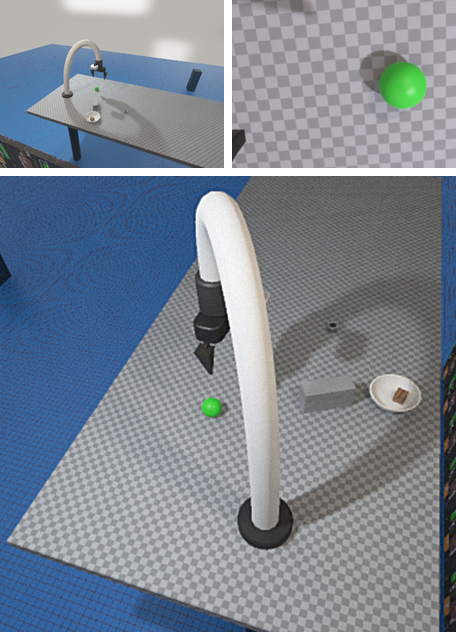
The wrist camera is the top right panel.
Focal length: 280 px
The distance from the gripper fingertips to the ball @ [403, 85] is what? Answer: 106 mm
